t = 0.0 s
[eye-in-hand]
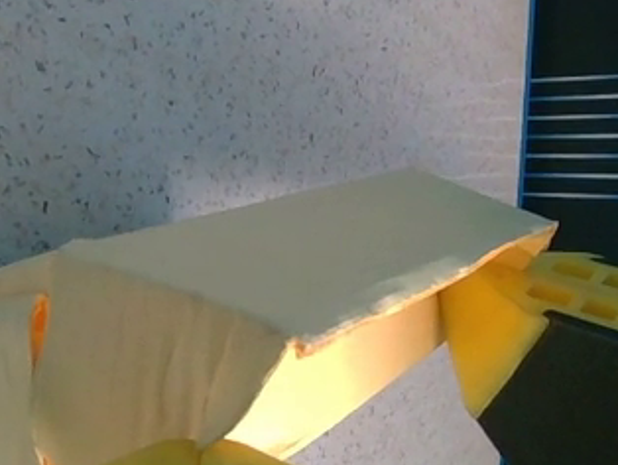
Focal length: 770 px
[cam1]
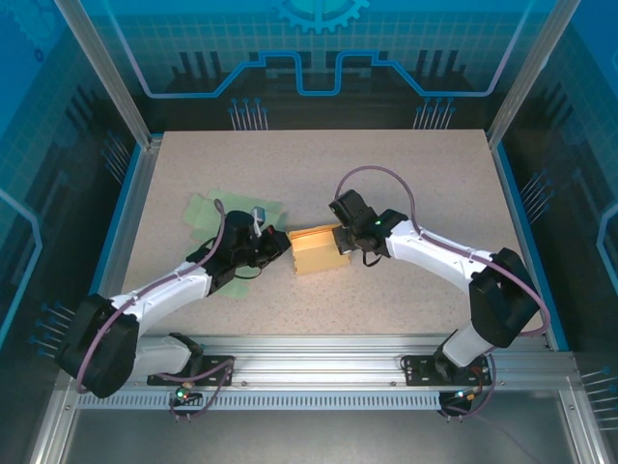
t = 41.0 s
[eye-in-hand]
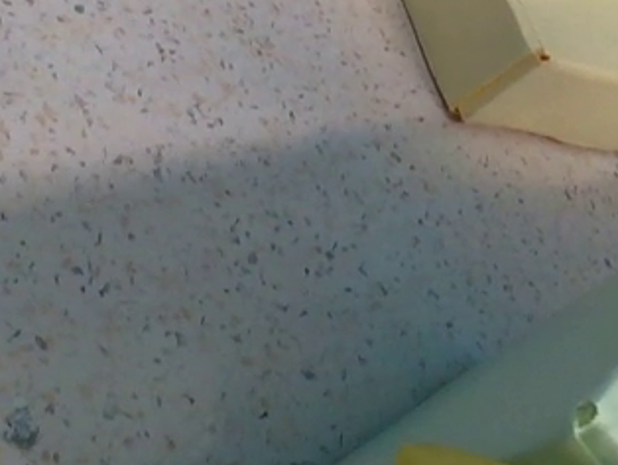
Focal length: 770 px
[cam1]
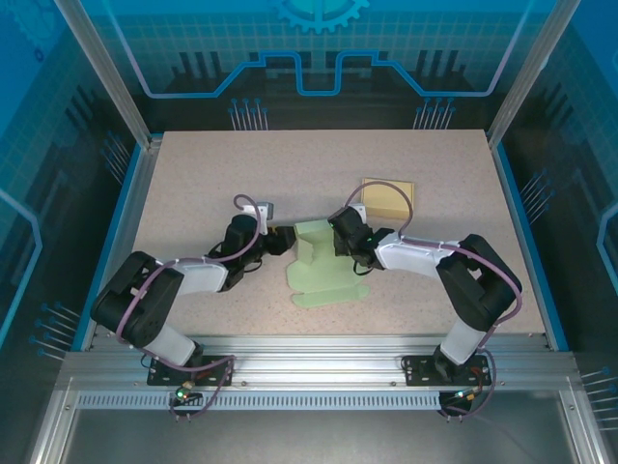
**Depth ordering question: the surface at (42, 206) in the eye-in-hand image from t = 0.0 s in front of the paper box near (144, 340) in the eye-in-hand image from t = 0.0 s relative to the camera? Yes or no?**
no

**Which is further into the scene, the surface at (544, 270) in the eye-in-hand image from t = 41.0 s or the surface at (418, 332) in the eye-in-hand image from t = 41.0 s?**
the surface at (544, 270) in the eye-in-hand image from t = 41.0 s

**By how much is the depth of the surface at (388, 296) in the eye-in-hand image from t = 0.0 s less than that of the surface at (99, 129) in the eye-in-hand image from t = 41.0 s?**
8.9 centimetres

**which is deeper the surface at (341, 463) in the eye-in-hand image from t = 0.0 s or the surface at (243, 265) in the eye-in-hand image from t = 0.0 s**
the surface at (341, 463) in the eye-in-hand image from t = 0.0 s

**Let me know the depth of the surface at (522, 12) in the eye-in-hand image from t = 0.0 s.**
70.9 centimetres

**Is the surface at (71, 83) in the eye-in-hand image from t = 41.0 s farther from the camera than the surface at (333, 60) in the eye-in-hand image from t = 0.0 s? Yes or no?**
no

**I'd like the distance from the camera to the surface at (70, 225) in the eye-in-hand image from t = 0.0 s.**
23.4 centimetres

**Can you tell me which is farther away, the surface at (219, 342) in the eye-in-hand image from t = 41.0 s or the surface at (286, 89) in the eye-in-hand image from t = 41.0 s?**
the surface at (286, 89) in the eye-in-hand image from t = 41.0 s

